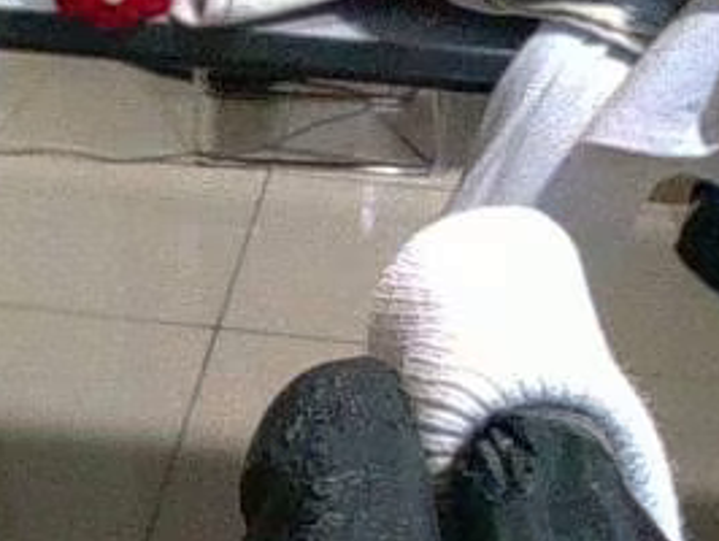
<question>How much is the distance from the point at 628,515 to the point at 544,39 (centimeters)? Roughly is fine.</question>
<answer>45 centimeters</answer>
<question>the depth at the point at 498,71 (centimeters)? Roughly is fine.</question>
<answer>52 centimeters</answer>
<question>Any idea how far the point at 498,71 is from the point at 141,41 (centimeters)? Roughly is fine.</question>
<answer>17 centimeters</answer>
<question>Distance, the point at 498,442 to the point at 528,520 (centimeters)? Roughly is fine.</question>
<answer>1 centimeter</answer>
<question>The point at 498,442: more than 20 centimeters from the lens or not? Reply YES or NO.</question>
<answer>NO</answer>
<question>Depth of the point at 628,515 from the viewer (centimeters)? Roughly is fine.</question>
<answer>7 centimeters</answer>
